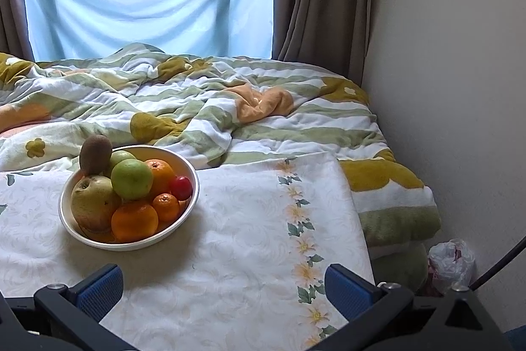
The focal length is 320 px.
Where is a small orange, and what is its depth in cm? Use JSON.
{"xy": [135, 219], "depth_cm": 35.5}
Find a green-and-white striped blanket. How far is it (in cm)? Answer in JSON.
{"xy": [17, 115], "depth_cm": 86.1}
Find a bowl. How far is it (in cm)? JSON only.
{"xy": [180, 165], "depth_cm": 45.3}
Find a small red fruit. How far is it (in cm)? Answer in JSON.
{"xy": [180, 186], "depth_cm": 40.7}
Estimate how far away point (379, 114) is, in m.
1.150
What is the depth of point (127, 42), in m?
1.432
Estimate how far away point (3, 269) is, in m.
0.343
